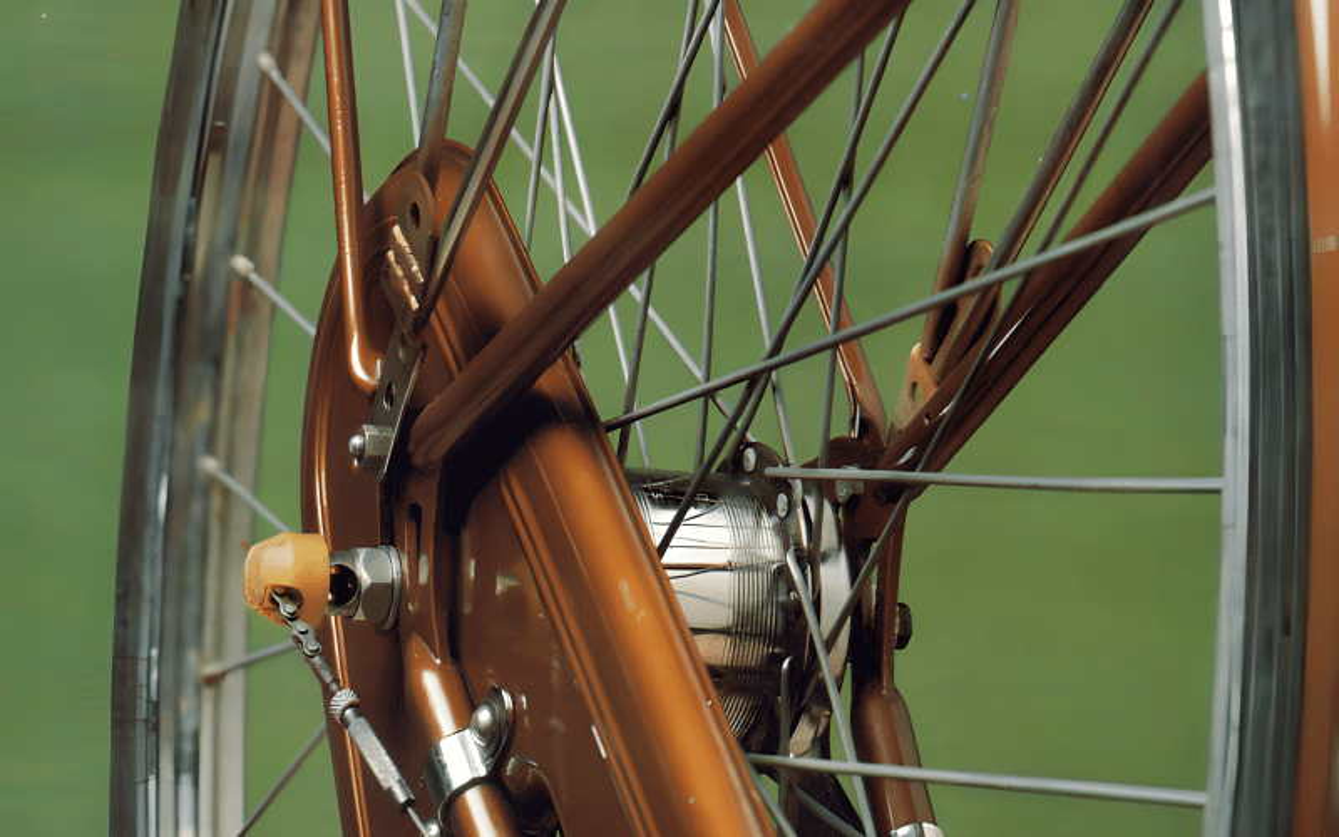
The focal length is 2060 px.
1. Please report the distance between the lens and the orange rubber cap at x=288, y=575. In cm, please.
50.6 centimetres
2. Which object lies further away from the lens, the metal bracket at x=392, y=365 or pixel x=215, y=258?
pixel x=215, y=258
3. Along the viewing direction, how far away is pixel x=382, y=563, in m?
0.540 metres
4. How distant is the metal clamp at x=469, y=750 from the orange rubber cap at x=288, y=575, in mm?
63 millimetres
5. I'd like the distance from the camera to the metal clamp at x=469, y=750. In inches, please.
20.4 inches
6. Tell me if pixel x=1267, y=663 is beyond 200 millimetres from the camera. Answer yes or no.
yes
